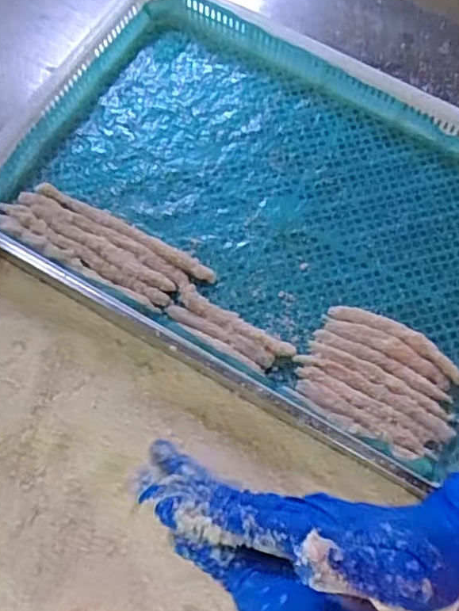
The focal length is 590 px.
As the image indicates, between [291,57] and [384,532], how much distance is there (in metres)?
0.57

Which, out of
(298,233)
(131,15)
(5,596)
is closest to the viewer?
(5,596)

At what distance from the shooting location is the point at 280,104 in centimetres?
69.4

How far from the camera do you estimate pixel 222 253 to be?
2.064 ft

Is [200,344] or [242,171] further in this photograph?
[242,171]

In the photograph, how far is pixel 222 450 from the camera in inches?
21.03

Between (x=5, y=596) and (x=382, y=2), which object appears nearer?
(x=5, y=596)

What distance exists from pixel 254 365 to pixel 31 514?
0.24 meters

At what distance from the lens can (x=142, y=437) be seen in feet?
1.75

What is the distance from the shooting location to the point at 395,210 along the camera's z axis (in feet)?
2.12

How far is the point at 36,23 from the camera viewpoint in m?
0.77

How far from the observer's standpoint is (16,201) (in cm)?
65.5

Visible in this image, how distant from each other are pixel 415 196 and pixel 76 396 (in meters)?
0.42

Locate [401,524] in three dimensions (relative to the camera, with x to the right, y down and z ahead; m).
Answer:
(0.092, 0.117, 0.309)

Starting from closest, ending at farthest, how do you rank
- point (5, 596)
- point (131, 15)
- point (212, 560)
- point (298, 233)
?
point (212, 560)
point (5, 596)
point (298, 233)
point (131, 15)

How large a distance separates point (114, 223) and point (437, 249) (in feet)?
1.15

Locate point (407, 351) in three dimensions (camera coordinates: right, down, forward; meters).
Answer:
(0.176, 0.046, 0.574)

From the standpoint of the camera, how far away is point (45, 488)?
0.55 meters

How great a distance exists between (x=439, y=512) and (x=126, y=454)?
0.966ft

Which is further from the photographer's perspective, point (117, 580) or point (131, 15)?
point (131, 15)

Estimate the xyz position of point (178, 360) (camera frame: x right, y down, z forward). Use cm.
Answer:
(-4.7, 5.1, 55.2)

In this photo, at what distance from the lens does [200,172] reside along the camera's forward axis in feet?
2.19

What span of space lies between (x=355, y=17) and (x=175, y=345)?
523mm
